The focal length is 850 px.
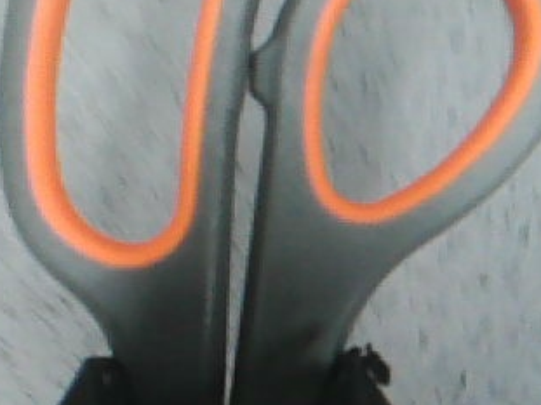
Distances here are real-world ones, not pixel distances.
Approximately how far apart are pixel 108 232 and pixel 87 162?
1.00 inches

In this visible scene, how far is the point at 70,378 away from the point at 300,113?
18.7 cm

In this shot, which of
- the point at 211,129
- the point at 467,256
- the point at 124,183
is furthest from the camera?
the point at 124,183

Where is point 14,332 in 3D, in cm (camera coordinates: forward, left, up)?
(27.8, 8.3, -4.3)

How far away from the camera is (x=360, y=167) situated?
260 mm

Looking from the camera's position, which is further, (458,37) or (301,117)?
(458,37)

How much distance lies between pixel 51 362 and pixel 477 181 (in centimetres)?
19.5

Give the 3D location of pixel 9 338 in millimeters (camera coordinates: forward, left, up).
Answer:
(278, 85, -44)

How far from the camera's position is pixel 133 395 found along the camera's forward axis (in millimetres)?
105

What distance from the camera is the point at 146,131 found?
0.280 m

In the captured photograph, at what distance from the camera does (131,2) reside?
290 millimetres

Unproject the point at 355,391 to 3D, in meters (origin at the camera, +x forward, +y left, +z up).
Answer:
(0.104, -0.010, -0.023)

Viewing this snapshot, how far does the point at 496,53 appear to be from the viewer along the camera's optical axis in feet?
0.842

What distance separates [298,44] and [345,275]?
0.030 m

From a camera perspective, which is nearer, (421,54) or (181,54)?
(421,54)

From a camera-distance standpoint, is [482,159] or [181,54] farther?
[181,54]

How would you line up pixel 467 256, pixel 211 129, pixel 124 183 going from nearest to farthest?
pixel 211 129
pixel 467 256
pixel 124 183

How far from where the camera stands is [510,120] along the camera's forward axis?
113mm

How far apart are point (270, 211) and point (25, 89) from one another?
0.037m

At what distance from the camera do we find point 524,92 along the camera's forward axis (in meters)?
0.113

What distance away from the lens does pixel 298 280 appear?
111 millimetres

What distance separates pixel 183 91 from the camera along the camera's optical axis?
0.918 ft
